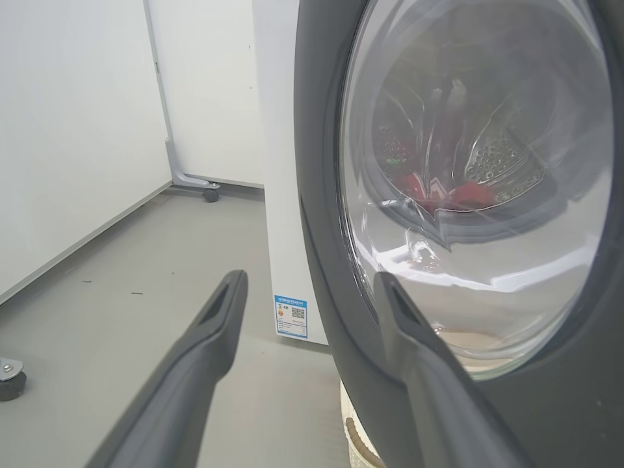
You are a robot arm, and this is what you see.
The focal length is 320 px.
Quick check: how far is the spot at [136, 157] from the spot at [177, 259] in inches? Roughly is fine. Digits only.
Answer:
16
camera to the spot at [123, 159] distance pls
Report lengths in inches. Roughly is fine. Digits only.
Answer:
38
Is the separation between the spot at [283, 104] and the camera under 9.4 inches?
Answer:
No.
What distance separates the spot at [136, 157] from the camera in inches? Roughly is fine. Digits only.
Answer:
40
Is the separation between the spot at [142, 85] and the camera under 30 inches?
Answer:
No.
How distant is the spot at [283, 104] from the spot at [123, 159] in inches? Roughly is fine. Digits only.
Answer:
32
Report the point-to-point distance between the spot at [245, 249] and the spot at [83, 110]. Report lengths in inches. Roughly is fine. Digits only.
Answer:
22
